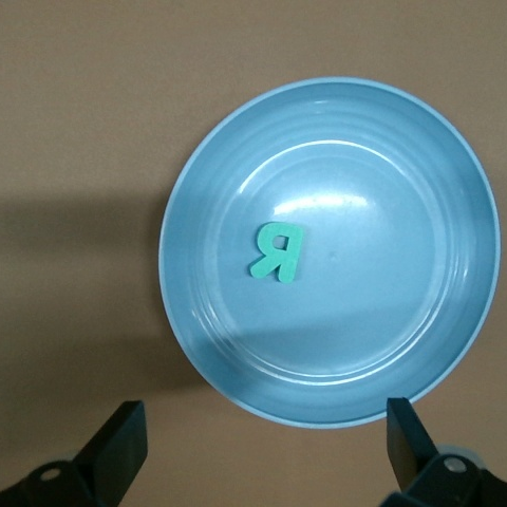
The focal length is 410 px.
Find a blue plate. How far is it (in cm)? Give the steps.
Pixel: (330, 242)
Opposite edges: (329, 78), (329, 427)
Apparent span = 427 - 78 = 349 px
Actual span ~ 19.4 cm
Depth = focal length * actual span / apparent span = 410 * 19.4 / 349 = 22.8 cm
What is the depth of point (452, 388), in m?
0.280
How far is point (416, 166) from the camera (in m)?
0.245
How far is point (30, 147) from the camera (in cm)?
21.2
